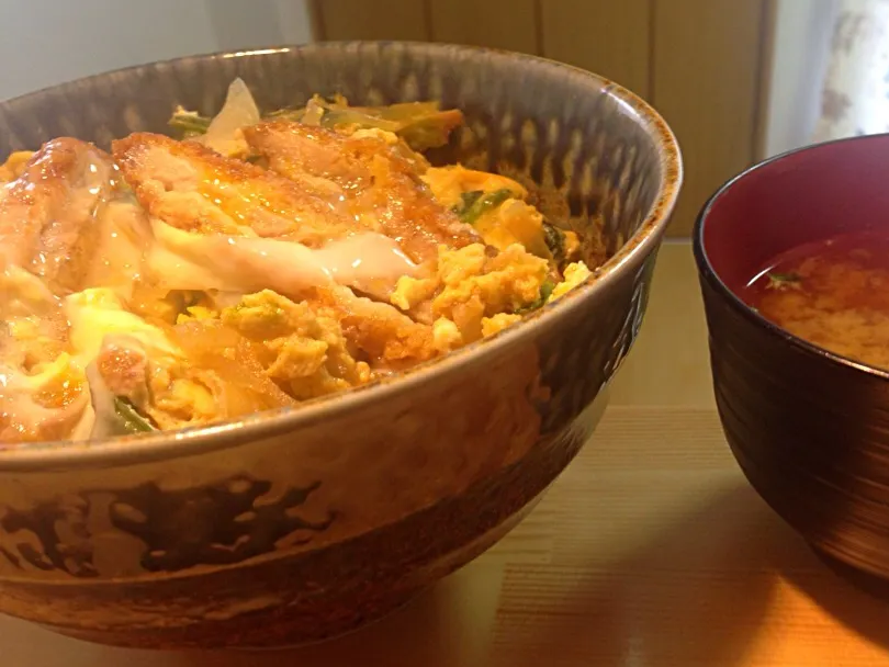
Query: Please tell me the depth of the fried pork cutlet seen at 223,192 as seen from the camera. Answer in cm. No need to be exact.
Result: About 32 centimetres
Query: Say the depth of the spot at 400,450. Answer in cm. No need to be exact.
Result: About 26 centimetres
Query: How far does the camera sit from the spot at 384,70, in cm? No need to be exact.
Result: About 39 centimetres
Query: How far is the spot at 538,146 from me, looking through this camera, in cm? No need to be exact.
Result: About 37 centimetres
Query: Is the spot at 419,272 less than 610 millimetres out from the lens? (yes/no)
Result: Yes
